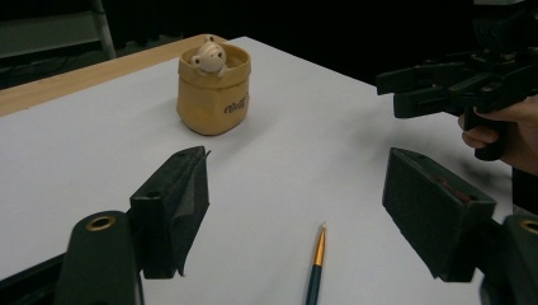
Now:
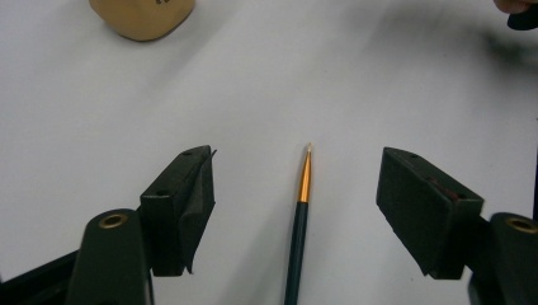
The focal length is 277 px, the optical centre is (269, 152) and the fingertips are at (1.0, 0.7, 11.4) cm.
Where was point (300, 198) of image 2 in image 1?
[315, 262]
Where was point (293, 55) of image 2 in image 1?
[315, 158]
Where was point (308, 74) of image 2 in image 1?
[326, 172]
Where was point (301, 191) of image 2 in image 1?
[316, 256]
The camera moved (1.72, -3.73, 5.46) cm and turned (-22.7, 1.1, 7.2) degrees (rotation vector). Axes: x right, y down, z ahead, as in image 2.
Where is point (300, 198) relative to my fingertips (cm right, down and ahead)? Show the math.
In image 1: (315, 262)
Lens distortion: small
Without the rotation = (315, 262) rotated by (22.7, -1.1, -7.2) degrees = (312, 141)
Parallax in y = 141 − 198 = -57 px
Pixels from centre = 141 − 152 = -11 px
Depth = (focal length × move down − pixels from centre × move ahead) ÷ parallax = (277 × (-3.73) − (-11) × 5.46) ÷ (-57) = (-1033.21 − (-60.06)) ÷ (-57) = -973.15 ÷ (-57) = 17.1 cm
Right of the camera = (x − centre x) × depth ÷ focal length = (300 − 269) × 17.1 ÷ 277 = 1.9 cm
Down from the camera = (y − centre y) × depth ÷ focal length = (198 − 152) × 17.1 ÷ 277 = 2.8 cm
From the fingertips = (right, down, depth) − fingertips = (1.9, 2.8, 17.1) − (1.0, 0.7, 11.4) = (0.9, 2.1, 5.7) cm
Between the fingers? no
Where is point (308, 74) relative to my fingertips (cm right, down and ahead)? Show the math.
In image 1: (326, 172)
Lens distortion: small
Without the rotation = (326, 172) rotated by (22.7, -1.1, -7.2) degrees = (318, 52)
Parallax in y = 52 − 74 = -22 px
Pixels from centre = 52 − 152 = -100 px
Depth = (focal length × move down − pixels from centre × move ahead) ÷ parallax = (277 × (-3.73) − (-100) × 5.46) ÷ (-22) = (-1033.21 − (-546)) ÷ (-22) = -487.21 ÷ (-22) = 22.1 cm
Right of the camera = (x − centre x) × depth ÷ focal length = (308 − 269) × 22.1 ÷ 277 = 3.1 cm
Down from the camera = (y − centre y) × depth ÷ focal length = (74 − 152) × 22.1 ÷ 277 = -6.2 cm
From the fingertips = (right, down, depth) − fingertips = (3.1, -6.2, 22.1) − (1.0, 0.7, 11.4) = (2.1, -6.9, 10.7) cm
Between the fingers? no
